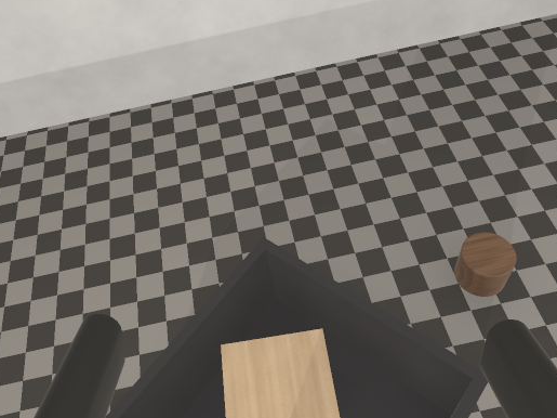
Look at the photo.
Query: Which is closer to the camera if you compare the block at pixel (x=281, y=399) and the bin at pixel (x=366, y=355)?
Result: The block
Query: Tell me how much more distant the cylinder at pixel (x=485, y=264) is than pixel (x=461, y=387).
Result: 52 mm
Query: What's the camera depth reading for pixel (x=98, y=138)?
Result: 395 mm
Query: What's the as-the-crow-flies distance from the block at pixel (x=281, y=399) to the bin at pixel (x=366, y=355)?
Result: 66 mm
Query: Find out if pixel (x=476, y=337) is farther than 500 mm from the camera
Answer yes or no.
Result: No
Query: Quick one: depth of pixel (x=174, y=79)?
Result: 626 mm
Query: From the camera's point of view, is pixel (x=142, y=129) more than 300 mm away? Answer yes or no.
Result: Yes
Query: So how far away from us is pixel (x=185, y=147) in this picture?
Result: 379 mm
